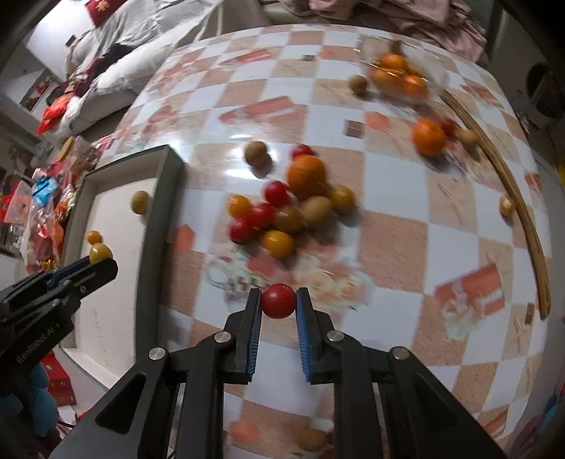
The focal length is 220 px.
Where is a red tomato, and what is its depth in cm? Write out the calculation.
Position in the image: (279, 298)
Opposite edges: (278, 283), (278, 318)
Size in the image = 318 - 283 = 35 px
Real size ≈ 1.9 cm
Depth = focal length * real size / size in the image = 220 * 1.9 / 35 = 11.9 cm
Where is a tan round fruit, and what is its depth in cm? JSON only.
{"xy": [140, 200], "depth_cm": 20.6}
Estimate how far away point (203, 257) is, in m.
0.20
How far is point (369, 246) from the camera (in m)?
0.17
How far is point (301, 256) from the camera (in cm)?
18.0
